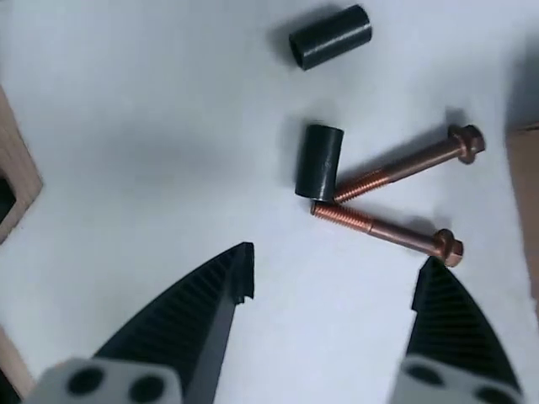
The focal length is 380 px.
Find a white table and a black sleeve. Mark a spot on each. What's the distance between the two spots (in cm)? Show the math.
White table: at (151, 126), depth ≈ 17.3 cm
Black sleeve: at (320, 159), depth ≈ 17.0 cm
Difference in the image plane ≈ 7.8 cm
Depth difference = 17.3 − 17.0 = 0.3 cm
Total distance = √(difference in the image plane² + depth difference²) = √(7.8² + 0.3²) = 7.8 cm
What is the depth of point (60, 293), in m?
0.181
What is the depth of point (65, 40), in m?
0.163
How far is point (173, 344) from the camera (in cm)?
8.7
